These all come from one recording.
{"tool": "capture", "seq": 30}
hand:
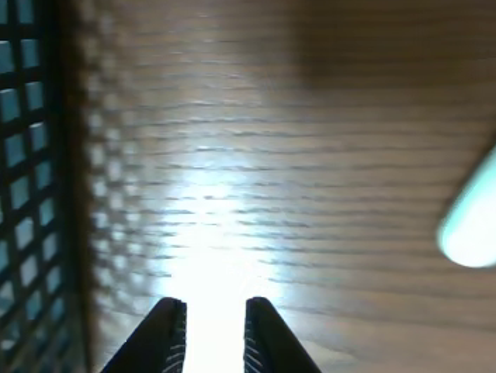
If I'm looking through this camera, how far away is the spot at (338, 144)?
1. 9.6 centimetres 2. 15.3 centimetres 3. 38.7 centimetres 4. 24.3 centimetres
2
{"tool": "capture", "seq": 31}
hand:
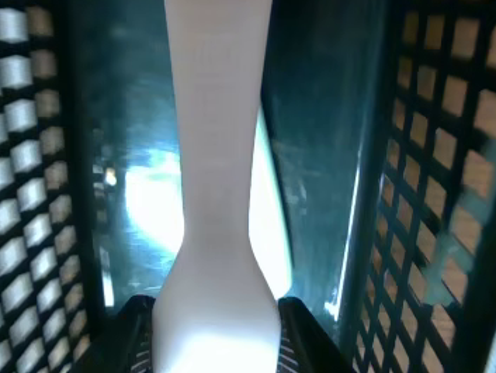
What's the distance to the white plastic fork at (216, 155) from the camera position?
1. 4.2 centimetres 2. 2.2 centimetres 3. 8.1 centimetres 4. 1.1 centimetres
3
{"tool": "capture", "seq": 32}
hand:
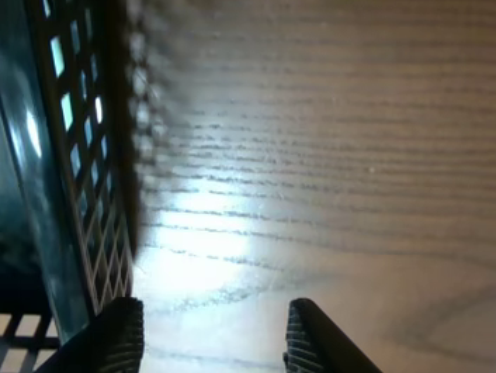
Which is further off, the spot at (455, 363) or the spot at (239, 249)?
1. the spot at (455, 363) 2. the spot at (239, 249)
1
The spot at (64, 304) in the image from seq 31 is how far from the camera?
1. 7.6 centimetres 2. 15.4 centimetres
2
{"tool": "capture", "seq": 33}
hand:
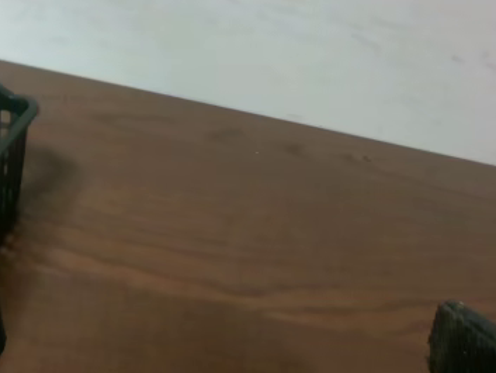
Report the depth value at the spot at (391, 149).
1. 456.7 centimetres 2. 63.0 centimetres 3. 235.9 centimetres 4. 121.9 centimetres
2
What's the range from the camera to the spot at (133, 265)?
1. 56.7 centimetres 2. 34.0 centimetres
2
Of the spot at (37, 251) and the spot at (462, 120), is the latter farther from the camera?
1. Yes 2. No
1
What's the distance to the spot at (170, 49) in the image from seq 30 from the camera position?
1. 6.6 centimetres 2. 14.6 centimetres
2
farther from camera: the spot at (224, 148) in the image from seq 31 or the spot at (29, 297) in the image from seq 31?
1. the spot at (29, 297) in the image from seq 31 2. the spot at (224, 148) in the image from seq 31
1
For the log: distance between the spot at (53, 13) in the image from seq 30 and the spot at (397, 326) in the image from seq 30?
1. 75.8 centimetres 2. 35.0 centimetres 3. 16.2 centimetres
3
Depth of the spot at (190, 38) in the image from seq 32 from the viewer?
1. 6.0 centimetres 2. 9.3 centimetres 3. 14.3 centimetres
3
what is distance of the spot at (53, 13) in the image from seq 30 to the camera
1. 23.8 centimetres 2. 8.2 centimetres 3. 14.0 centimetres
3
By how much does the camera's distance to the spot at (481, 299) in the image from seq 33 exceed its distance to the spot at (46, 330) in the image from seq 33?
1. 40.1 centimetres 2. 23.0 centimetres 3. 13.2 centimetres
3
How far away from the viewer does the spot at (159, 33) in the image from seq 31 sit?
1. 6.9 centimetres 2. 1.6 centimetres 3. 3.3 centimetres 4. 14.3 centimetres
4
